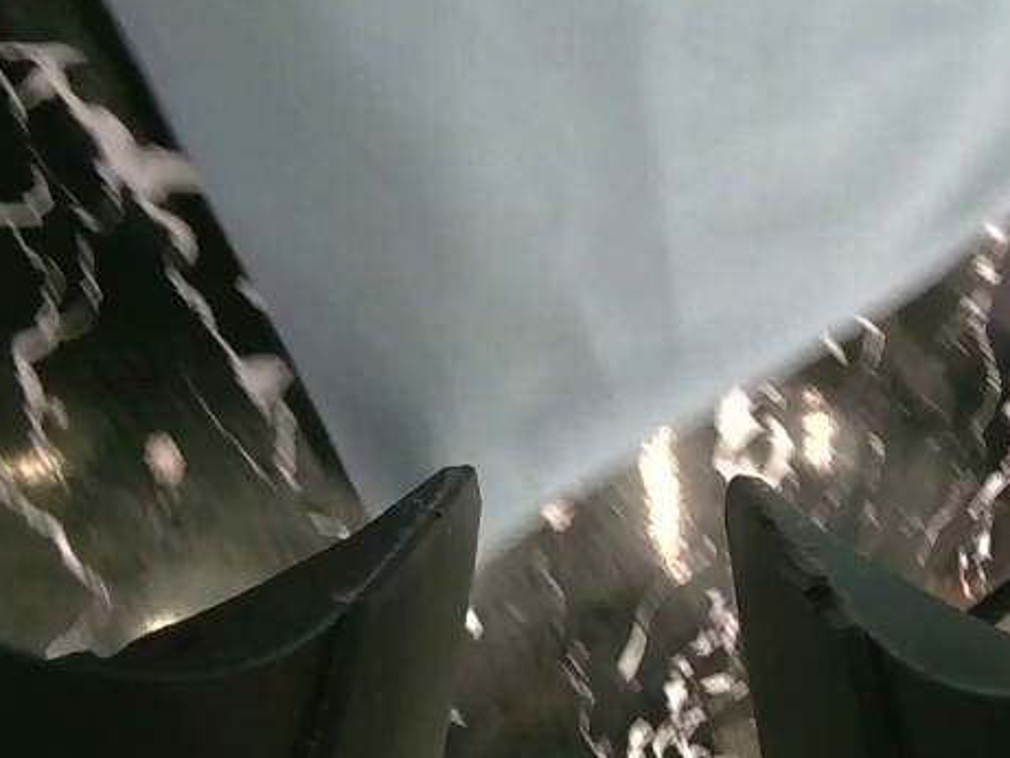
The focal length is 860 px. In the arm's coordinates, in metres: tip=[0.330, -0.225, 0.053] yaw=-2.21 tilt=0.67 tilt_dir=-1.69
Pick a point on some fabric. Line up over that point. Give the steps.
Fabric: pixel (557, 134)
Where the gripper would land: (494, 394)
Error right in the image ≈ 0.015 m
Error up in the image ≈ 0.052 m
Image right, in the arm's axes = (cos(yaw), sin(yaw)) = (cos(-2.21), sin(-2.21)) = (-0.597, -0.803)
Image up, in the arm's axes = (-sin(yaw), cos(yaw)) = (0.803, -0.597)
Move = error right * image right + error up * image up = 0.015 * (-0.597, -0.803) + 0.052 * (0.803, -0.597) = (0.033, -0.043) m
Goal = tip + move = (0.330, -0.225) + (0.033, -0.043) = (0.363, -0.268) m
Length of the move = sqrt(0.033^2 + (-0.043)^2) = 0.054 m
Lined up before moving (within 0.02 m)? 0.054 >= 0.02, so no
